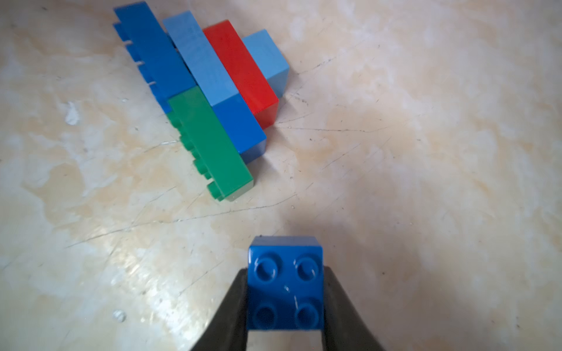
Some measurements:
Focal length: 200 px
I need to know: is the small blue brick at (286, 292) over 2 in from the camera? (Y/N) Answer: Y
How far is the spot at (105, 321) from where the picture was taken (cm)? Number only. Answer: 11.5
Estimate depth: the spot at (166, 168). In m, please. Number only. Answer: 0.138
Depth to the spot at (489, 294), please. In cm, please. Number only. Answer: 15.5
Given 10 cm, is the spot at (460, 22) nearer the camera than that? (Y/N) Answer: N
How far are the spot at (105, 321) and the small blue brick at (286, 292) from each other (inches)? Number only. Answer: 4.5
